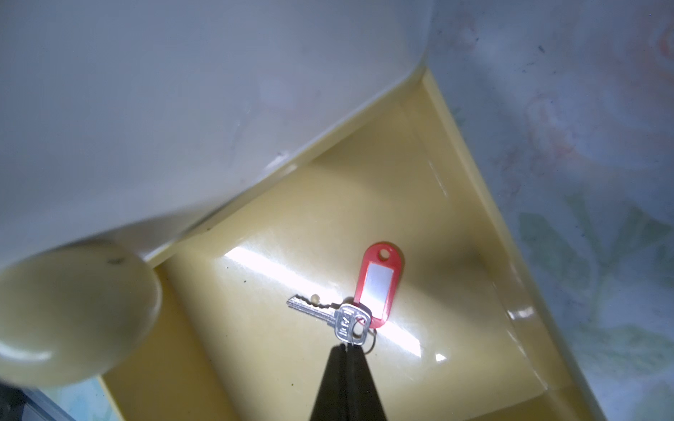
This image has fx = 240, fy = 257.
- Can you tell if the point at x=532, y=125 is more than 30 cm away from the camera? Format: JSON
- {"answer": false}
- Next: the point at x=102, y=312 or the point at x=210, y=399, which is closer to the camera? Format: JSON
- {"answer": "point at x=102, y=312"}
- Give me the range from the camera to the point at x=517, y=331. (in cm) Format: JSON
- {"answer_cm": 12.9}
